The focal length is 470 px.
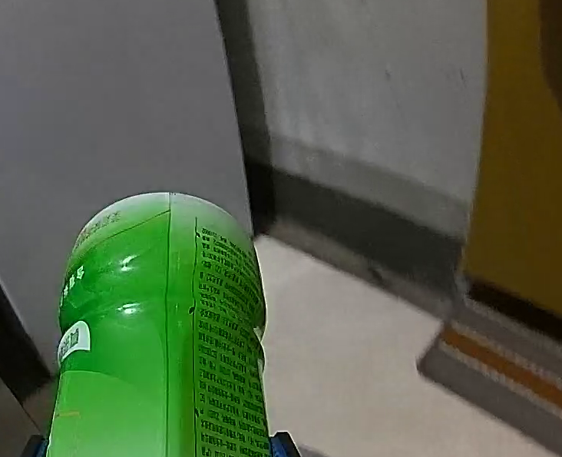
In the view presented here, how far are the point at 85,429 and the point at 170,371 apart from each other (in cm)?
2.2

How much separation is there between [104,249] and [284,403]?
0.593m

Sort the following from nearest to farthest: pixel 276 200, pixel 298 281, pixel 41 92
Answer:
pixel 41 92 < pixel 298 281 < pixel 276 200

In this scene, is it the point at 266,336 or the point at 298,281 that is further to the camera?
the point at 298,281

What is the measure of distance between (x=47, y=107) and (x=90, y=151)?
9.6 centimetres

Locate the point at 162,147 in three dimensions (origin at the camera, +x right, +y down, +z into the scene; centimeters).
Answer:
(-18.3, -13.3, 74.0)

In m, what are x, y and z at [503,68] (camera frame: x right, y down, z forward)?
(0.294, -0.213, 0.541)

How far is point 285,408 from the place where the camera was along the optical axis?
655 mm

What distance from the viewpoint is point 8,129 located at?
522 millimetres

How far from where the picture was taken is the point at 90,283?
119 mm

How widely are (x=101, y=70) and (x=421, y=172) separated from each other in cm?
51.4

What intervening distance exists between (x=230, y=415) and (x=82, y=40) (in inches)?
24.05

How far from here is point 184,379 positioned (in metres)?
0.097

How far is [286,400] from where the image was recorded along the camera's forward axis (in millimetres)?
667

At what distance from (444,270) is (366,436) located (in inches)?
13.51

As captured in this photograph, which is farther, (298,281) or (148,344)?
(298,281)

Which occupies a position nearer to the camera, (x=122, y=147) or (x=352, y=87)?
(x=122, y=147)

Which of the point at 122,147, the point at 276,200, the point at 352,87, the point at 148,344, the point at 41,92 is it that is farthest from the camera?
the point at 276,200

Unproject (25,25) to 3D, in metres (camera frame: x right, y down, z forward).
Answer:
(-0.295, -0.273, 0.499)

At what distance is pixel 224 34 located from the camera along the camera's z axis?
879mm

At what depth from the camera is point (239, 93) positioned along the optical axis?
0.935 metres

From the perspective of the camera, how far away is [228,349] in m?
0.112

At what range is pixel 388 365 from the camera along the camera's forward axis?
716 millimetres
